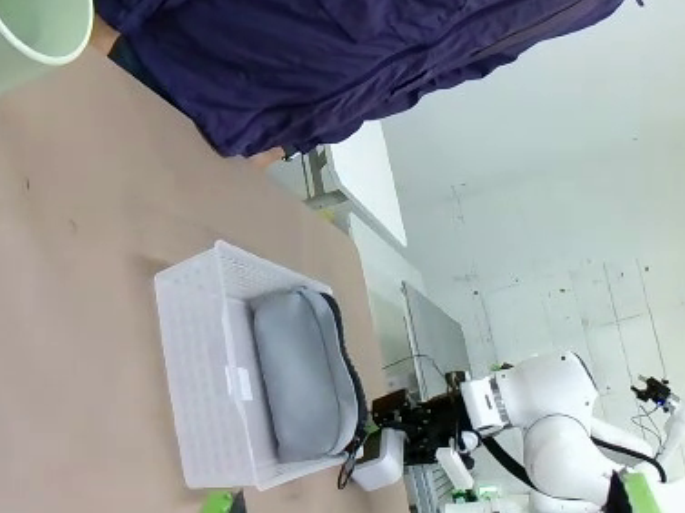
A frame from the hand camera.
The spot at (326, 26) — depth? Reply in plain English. I'd estimate 66.2 centimetres.
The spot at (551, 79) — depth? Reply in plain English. I'd estimate 302.9 centimetres.
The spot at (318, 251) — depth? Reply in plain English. I'd estimate 104.5 centimetres.
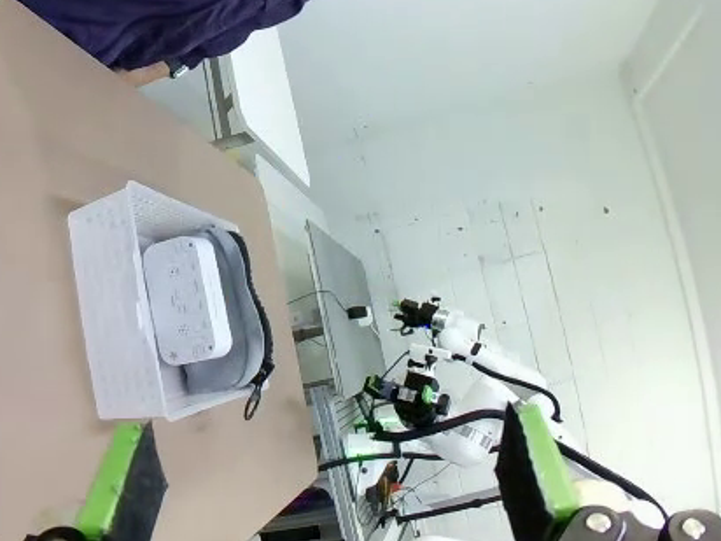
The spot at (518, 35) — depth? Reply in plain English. I'd estimate 316.0 centimetres.
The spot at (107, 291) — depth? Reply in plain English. I'd estimate 52.2 centimetres.
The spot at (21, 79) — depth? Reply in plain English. I'd estimate 50.1 centimetres.
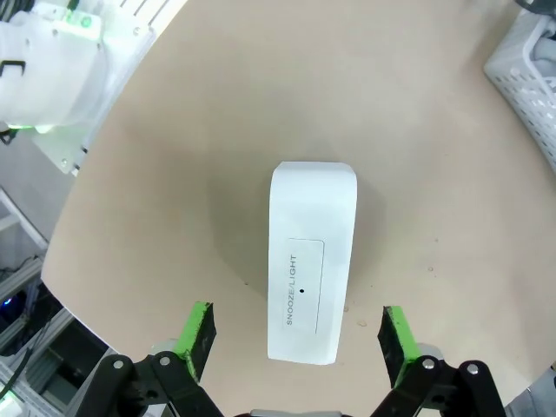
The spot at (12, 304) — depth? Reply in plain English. I'd estimate 107.8 centimetres.
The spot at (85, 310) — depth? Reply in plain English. I'd estimate 29.1 centimetres.
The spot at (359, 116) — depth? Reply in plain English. I'd estimate 21.4 centimetres.
